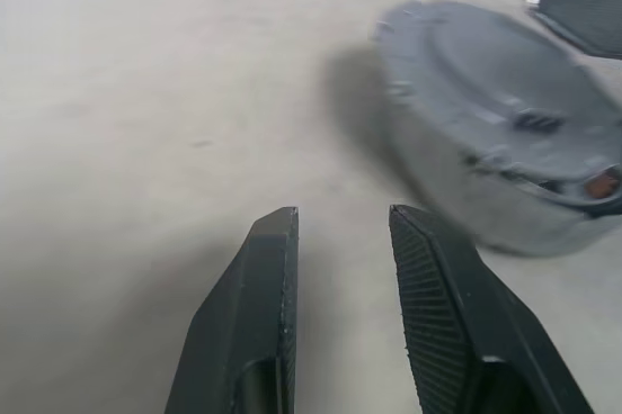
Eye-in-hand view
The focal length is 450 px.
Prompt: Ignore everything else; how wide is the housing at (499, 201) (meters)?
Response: Approximately 0.101 meters.

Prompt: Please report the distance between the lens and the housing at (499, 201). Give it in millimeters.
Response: 124 millimeters.

